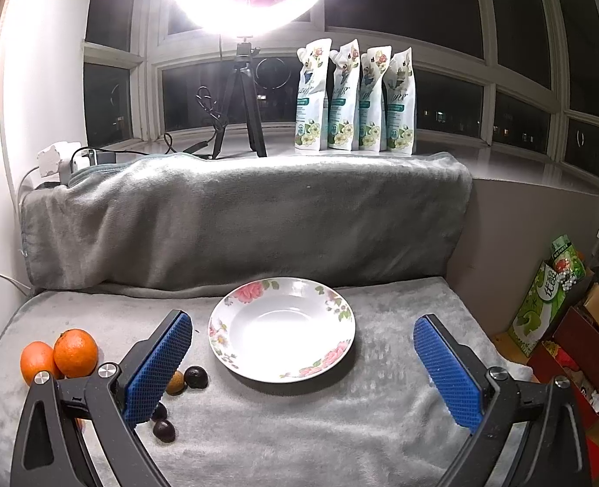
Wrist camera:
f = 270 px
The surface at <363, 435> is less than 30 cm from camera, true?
Yes.

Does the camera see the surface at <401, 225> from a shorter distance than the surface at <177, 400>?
No.

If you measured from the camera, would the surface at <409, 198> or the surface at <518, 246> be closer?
The surface at <409, 198>.

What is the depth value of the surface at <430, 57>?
Around 86.4 cm.

